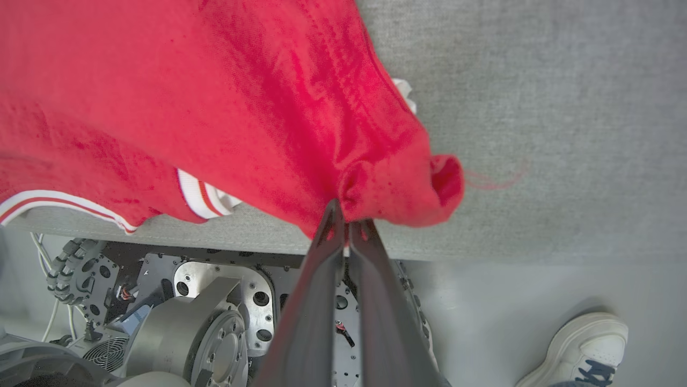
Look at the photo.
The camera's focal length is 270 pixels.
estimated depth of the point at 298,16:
10.3 cm
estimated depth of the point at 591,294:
39.0 cm
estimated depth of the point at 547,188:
11.9 cm
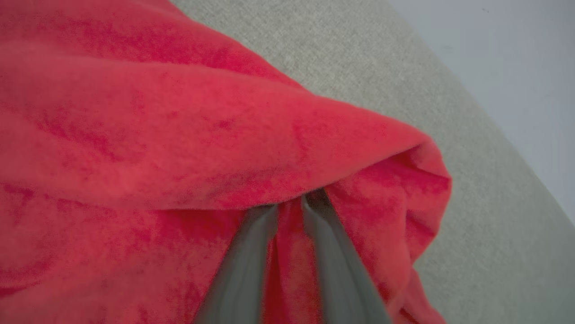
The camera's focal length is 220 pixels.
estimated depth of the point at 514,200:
18.8 cm
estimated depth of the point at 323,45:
13.8 cm
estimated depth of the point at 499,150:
19.6 cm
